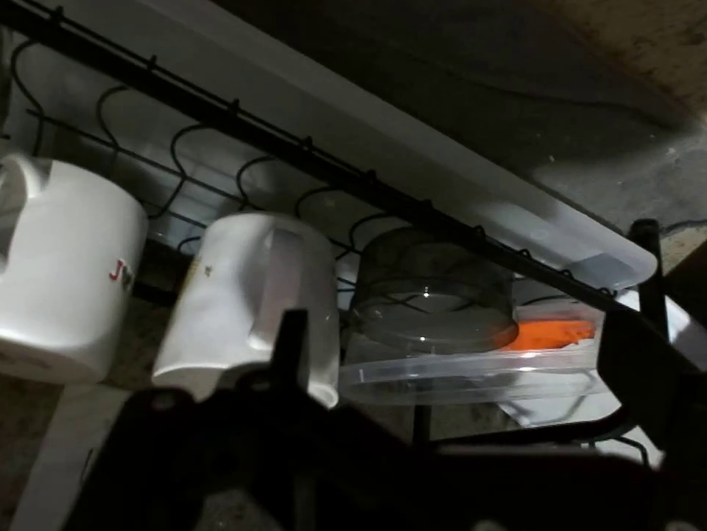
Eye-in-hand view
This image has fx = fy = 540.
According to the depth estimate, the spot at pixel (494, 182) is 27.6 cm from the camera.
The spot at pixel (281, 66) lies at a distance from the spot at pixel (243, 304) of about 11.3 cm.
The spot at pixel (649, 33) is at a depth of 25.3 cm.
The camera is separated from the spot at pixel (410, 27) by 25.1 cm.
